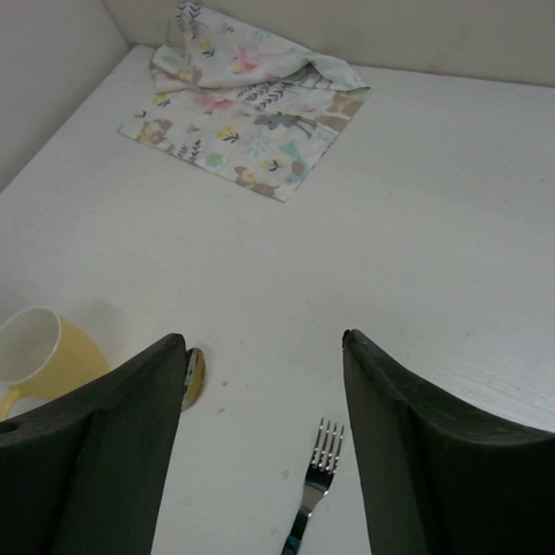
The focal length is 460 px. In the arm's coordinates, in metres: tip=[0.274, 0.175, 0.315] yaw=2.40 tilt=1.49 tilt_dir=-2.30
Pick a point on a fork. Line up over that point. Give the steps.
Fork: pixel (322, 467)
Spot straight below the gripper: (364, 496)
Offset right in the picture ~ -0.033 m
Offset up in the picture ~ 0.026 m
Picture right, in the arm's axes = (cos(yaw), sin(yaw)) = (cos(2.40), sin(2.40)) = (-0.737, 0.675)
Picture up, in the arm's axes = (-sin(yaw), cos(yaw)) = (-0.675, -0.737)
Move = offset right * picture right + offset up * picture up = -0.033 * (-0.737, 0.675) + 0.026 * (-0.675, -0.737) = (0.007, -0.041) m
New position = tip + move = (0.274, 0.175) + (0.007, -0.041) = (0.281, 0.134) m
Length of the move = sqrt(0.007**2 + (-0.041)**2) = 0.042 m
Already lined up (within 0.02 m)? 0.042 >= 0.02, so no
